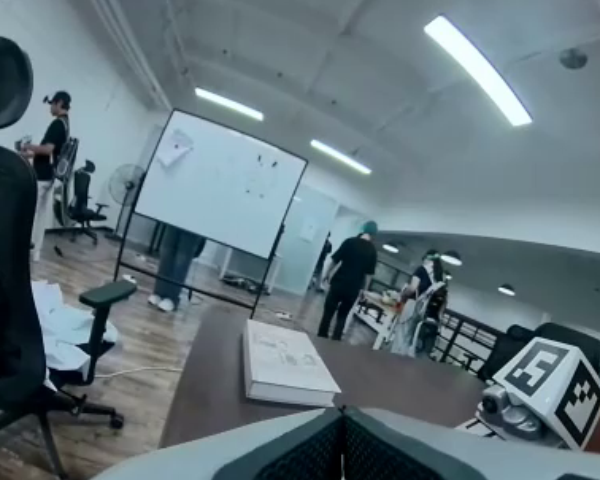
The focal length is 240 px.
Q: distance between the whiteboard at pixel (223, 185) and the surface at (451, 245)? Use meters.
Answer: about 5.044 m
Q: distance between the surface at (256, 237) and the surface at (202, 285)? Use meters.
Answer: about 1.900 m
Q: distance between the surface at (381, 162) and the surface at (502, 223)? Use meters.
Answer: about 3.073 m
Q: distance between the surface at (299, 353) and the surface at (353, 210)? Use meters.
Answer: about 5.039 m
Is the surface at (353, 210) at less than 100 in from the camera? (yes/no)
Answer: no
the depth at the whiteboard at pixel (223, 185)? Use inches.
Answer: about 75.9 in
